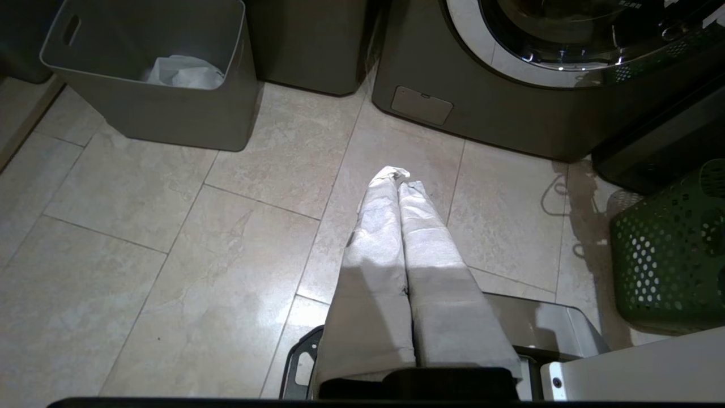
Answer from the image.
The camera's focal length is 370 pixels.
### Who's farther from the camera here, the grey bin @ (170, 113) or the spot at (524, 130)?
the spot at (524, 130)

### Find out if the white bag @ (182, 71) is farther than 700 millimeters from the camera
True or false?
true

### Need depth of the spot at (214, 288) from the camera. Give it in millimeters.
approximately 932 millimeters

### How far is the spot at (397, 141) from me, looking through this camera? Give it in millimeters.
approximately 1124 millimeters

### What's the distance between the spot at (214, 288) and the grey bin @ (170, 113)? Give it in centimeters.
approximately 43.5 centimeters

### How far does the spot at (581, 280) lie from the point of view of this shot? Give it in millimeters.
approximately 1036 millimeters

